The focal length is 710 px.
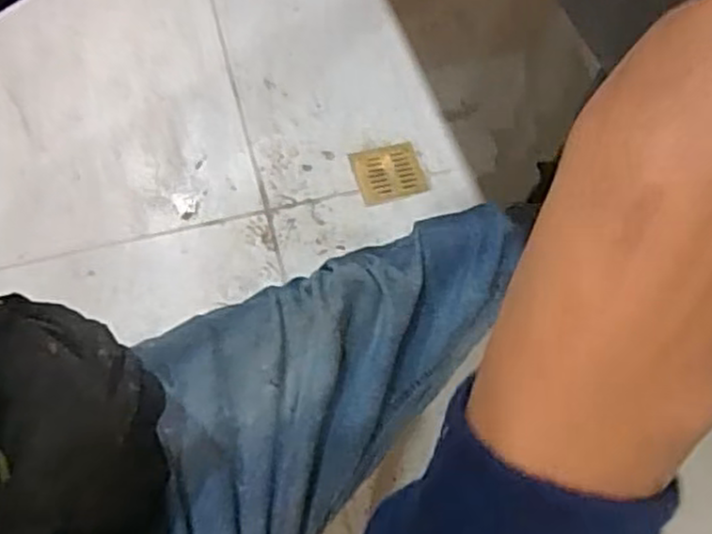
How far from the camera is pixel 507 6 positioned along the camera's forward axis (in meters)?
1.18

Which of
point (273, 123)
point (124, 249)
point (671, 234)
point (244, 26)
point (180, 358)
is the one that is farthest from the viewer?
point (244, 26)

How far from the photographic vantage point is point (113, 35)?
1.21m

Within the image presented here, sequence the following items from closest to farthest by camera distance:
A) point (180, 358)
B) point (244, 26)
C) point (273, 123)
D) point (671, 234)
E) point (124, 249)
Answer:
point (671, 234) < point (180, 358) < point (124, 249) < point (273, 123) < point (244, 26)

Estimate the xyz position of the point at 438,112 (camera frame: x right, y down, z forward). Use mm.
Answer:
(136, -255, 1147)

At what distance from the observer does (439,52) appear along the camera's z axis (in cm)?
121.3

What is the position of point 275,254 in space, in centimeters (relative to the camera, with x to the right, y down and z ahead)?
(-11.2, -2.1, 101.5)

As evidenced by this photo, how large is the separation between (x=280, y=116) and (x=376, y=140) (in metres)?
0.16

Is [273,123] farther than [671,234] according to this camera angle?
Yes

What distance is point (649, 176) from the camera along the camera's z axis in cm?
15.5

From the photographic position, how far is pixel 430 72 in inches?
47.83

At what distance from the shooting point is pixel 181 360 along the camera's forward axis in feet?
1.96

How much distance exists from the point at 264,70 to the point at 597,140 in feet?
3.54

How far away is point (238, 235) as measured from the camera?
102.9cm

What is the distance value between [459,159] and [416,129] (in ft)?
0.28

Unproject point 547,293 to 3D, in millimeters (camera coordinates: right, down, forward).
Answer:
(45, 6, 169)

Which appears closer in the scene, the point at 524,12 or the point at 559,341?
the point at 559,341

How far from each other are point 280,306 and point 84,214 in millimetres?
552

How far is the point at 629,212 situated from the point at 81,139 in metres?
1.09

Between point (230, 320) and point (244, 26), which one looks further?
point (244, 26)

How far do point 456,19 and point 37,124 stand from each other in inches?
28.05

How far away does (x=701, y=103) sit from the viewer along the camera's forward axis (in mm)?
152

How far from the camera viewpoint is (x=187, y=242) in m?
1.03
